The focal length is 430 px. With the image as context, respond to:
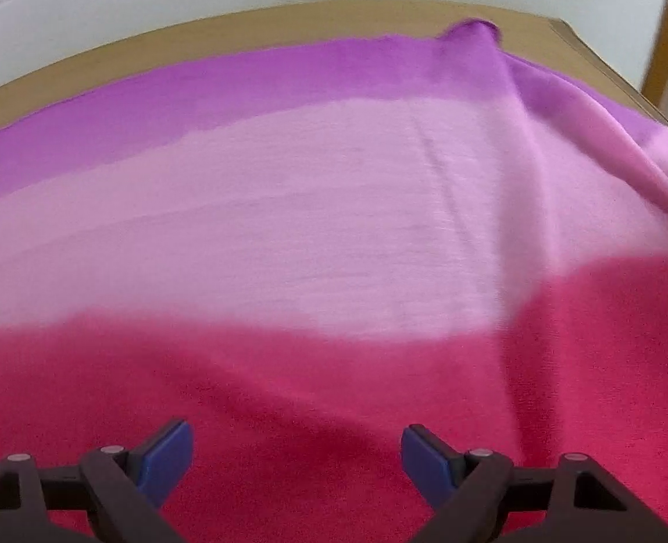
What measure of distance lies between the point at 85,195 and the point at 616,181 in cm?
48.7

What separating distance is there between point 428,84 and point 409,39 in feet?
0.390

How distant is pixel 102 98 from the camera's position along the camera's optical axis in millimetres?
460

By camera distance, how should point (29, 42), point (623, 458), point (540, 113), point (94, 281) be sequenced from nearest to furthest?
point (623, 458)
point (94, 281)
point (540, 113)
point (29, 42)

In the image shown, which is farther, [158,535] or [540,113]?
[540,113]

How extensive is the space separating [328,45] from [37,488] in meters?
0.526

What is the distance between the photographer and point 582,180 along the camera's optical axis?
32.9cm

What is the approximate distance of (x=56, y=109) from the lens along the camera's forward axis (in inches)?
18.20

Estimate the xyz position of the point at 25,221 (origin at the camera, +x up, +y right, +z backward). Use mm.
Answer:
(54, -291, -334)

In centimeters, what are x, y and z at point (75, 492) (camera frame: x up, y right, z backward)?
(-4.7, -5.6, -7.3)

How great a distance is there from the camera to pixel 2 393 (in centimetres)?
22.4

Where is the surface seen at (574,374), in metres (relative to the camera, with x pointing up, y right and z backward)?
(-0.058, 0.146, -0.227)

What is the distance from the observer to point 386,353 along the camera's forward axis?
0.793ft

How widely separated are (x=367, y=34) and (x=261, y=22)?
17.0 cm

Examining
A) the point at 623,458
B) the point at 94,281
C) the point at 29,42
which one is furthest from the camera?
the point at 29,42

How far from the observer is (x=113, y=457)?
83mm

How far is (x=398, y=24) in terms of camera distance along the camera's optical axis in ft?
1.861

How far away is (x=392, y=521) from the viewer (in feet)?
0.615

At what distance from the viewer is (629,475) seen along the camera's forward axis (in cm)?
19.0

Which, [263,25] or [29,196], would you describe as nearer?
[29,196]

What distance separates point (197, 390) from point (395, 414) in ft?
0.357

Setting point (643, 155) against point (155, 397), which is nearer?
point (155, 397)

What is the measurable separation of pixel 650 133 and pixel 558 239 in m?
0.260
